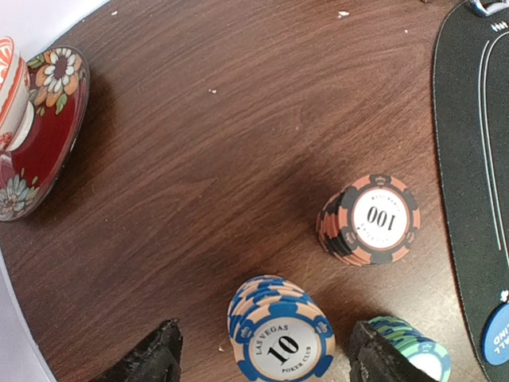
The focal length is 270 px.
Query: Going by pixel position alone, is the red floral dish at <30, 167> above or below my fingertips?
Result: In the photo, the red floral dish at <30, 167> is above the fingertips.
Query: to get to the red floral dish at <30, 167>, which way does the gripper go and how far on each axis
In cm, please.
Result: I'd say 19.1 centimeters left, 4.3 centimeters up and 9.3 centimeters forward.
